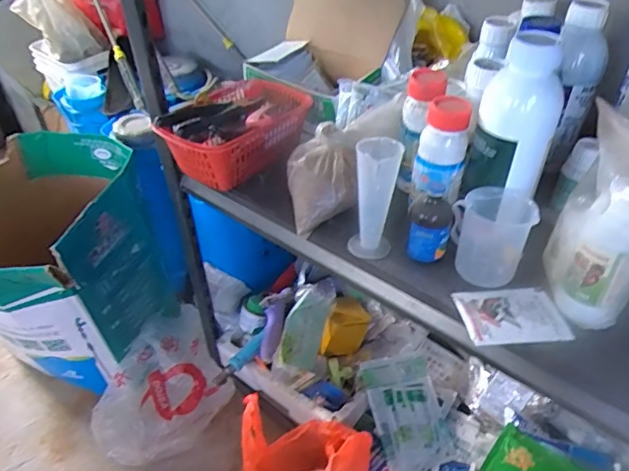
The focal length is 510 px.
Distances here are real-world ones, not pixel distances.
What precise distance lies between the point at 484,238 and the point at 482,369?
0.503m

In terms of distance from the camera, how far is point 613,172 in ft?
1.541

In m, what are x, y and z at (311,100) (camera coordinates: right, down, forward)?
(-0.004, -0.204, 0.770)

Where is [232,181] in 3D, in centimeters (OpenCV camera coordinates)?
(-11.5, -7.6, 71.6)

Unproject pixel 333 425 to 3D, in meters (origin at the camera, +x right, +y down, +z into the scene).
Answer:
(0.034, 0.343, 0.917)

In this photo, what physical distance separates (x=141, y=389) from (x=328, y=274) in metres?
0.443

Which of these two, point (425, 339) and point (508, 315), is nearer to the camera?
point (508, 315)

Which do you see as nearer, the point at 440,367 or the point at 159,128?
the point at 159,128

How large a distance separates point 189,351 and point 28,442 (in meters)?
0.386

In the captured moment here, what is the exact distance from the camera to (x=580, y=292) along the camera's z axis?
51.3 cm

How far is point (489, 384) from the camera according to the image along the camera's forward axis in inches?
38.68

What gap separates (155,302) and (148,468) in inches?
12.74

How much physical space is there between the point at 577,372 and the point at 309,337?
1.778ft

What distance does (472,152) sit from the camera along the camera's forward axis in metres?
0.607

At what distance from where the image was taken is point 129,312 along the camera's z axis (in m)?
1.023

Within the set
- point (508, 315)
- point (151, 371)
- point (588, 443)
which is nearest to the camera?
point (508, 315)

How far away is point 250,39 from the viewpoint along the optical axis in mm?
1212

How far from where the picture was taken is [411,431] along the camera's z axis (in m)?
0.943

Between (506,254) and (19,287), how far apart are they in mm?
746

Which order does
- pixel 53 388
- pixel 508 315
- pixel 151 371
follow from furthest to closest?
pixel 53 388, pixel 151 371, pixel 508 315

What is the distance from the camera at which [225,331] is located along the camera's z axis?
1082 millimetres

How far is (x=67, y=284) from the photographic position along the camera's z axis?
2.814 feet
